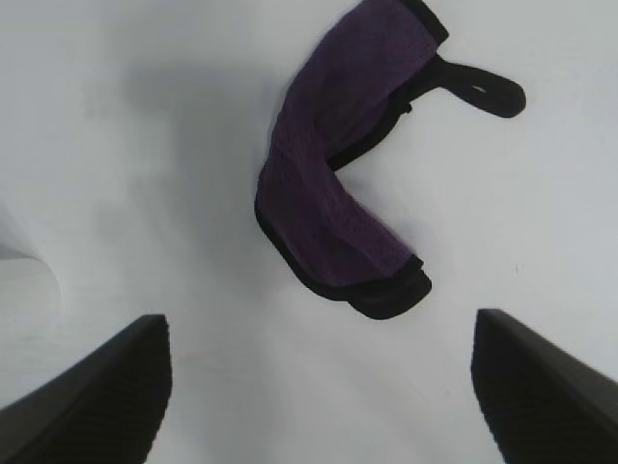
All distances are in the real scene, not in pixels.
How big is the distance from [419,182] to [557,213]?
0.225 ft

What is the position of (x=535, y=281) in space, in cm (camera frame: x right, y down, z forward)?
(11.2, 3.1, 25.1)

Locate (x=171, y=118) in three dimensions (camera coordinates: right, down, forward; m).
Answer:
(-0.087, -0.064, 0.308)

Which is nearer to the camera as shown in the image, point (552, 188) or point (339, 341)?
point (552, 188)

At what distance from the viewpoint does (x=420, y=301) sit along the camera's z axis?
26.9 centimetres

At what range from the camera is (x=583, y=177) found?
0.242 m

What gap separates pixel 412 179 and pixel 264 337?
13.0 cm

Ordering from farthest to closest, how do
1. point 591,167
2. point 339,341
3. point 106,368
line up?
point 339,341 > point 591,167 > point 106,368

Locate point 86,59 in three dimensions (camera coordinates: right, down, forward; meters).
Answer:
(-0.146, -0.105, 0.323)

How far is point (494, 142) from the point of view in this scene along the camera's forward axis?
0.252 metres

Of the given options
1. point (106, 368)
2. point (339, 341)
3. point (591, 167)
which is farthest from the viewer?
point (339, 341)

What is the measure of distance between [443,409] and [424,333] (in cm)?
4.2

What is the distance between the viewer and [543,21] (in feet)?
0.792

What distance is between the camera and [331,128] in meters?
0.253

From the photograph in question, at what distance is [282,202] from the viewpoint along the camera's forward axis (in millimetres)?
258

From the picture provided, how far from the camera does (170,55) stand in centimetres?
30.4

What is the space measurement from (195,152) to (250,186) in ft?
0.137

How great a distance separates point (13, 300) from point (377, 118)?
294 millimetres

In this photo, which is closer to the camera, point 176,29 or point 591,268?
point 591,268

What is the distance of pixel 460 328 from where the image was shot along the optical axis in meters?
0.265

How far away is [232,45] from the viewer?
0.956ft

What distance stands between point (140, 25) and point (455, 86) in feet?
0.639

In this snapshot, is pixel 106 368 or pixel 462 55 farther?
pixel 462 55
